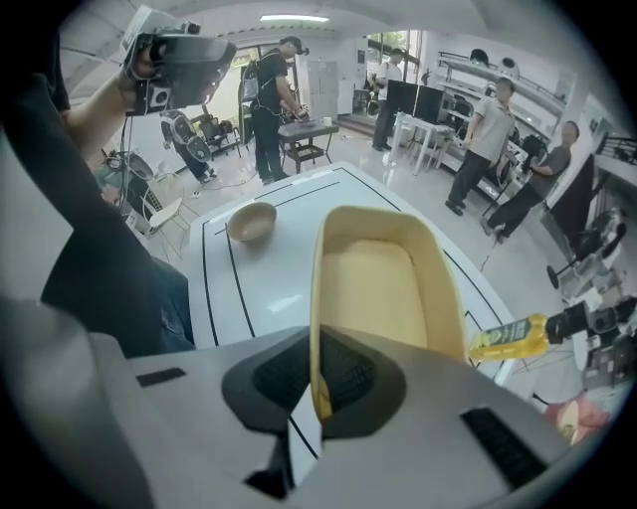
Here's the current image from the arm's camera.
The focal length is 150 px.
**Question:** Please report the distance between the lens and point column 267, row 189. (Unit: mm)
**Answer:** roughly 450 millimetres

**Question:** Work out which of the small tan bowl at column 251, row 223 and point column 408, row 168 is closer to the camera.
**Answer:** the small tan bowl at column 251, row 223

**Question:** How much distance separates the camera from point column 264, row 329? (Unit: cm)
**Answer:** roughly 23 centimetres

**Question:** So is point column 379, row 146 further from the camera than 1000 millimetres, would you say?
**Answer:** yes

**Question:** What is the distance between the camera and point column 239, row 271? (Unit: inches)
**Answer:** roughly 12 inches

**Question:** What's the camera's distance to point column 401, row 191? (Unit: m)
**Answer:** roughly 1.66 metres

